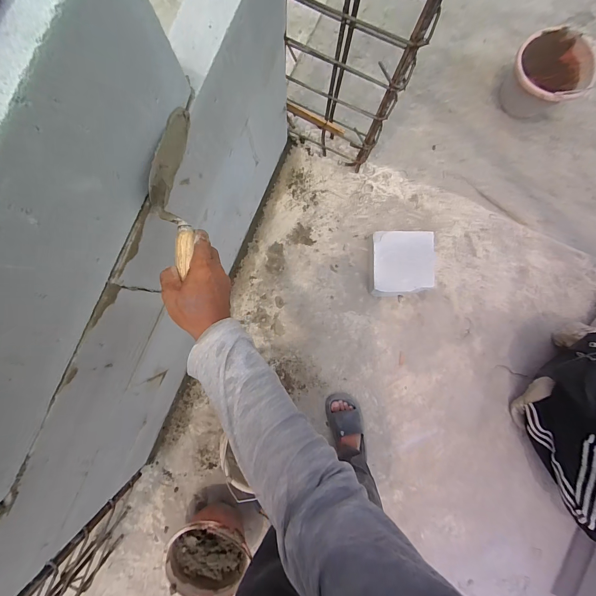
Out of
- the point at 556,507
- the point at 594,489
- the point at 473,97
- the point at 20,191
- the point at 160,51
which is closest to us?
the point at 20,191

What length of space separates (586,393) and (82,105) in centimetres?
112.1

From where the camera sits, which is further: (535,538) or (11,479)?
(535,538)

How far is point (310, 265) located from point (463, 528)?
104.3 cm

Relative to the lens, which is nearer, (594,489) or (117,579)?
(594,489)

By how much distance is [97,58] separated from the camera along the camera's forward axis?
0.257 meters

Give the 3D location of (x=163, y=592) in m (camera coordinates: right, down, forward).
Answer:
(-0.473, 1.035, 1.052)

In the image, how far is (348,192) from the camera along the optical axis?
3.542 feet

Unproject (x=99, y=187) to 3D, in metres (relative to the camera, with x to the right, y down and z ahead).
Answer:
(-0.212, -0.119, 0.320)

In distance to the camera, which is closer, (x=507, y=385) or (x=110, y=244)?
(x=110, y=244)

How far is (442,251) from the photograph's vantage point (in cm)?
108.5

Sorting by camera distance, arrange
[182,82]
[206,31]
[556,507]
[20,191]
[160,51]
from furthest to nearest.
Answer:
[556,507]
[206,31]
[182,82]
[160,51]
[20,191]

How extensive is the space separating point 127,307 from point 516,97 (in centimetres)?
153.8

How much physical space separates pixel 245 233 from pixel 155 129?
0.642 metres

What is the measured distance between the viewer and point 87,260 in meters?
0.352

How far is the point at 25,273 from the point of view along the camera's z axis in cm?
28.2

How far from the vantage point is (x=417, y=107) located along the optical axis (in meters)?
1.169

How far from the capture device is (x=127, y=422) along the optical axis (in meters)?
0.687

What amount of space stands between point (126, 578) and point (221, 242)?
1205 millimetres

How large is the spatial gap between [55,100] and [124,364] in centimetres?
43.1

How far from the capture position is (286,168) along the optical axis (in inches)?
42.60

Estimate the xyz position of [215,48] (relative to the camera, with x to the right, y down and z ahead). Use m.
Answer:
(-0.117, -0.355, 0.426)

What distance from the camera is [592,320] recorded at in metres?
1.076
